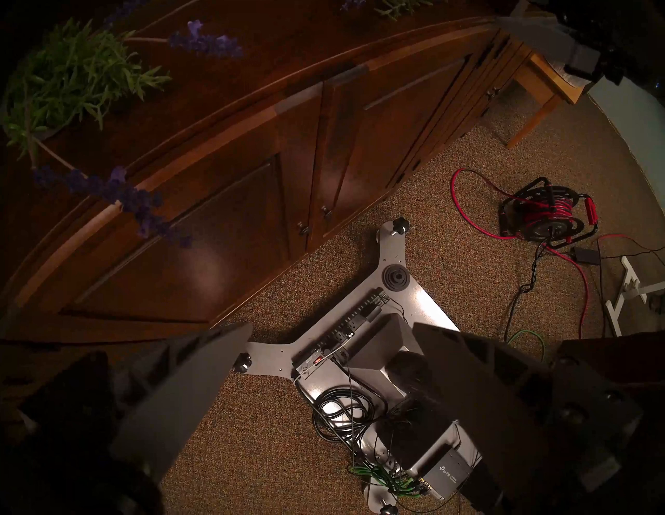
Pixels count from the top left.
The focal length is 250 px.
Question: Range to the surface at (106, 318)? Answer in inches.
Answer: about 11.1 in

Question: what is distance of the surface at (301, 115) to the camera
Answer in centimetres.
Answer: about 24.5 cm

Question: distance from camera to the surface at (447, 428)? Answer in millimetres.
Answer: about 565 mm

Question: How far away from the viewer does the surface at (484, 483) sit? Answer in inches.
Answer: about 24.0 in

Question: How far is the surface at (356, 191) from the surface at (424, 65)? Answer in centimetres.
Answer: about 33.2 cm

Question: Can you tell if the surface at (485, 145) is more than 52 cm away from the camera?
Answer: yes

